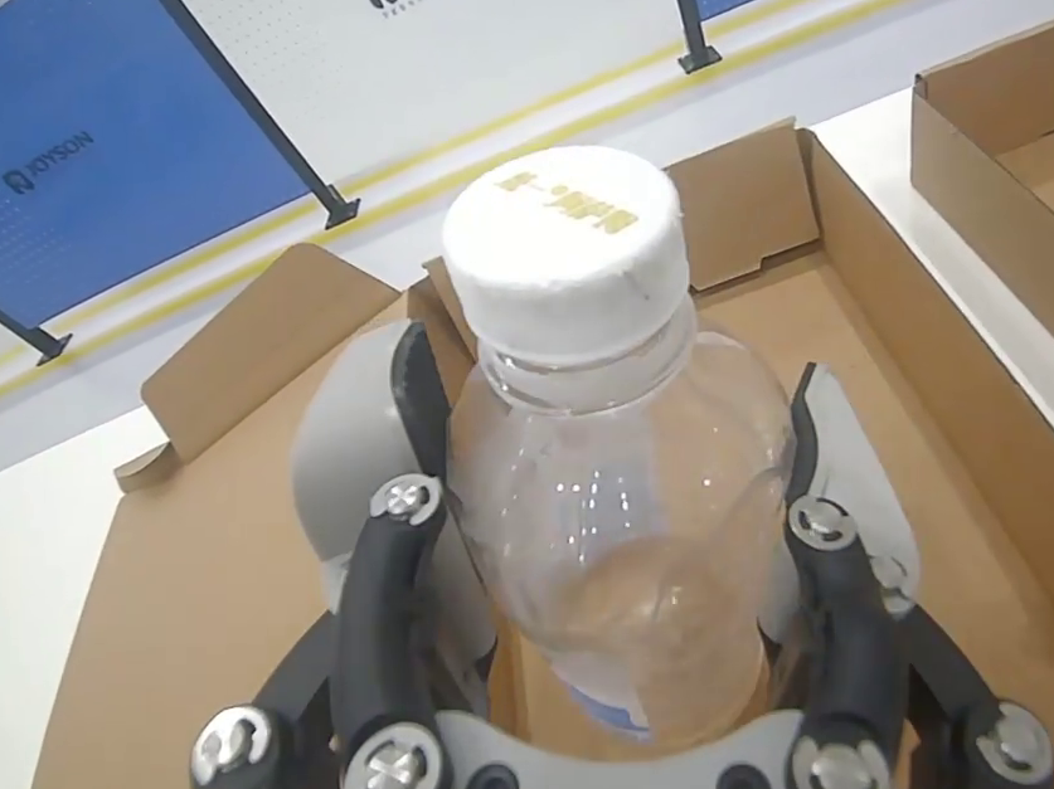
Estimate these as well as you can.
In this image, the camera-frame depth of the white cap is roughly 85 millimetres.
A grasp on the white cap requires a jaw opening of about 34 millimetres.
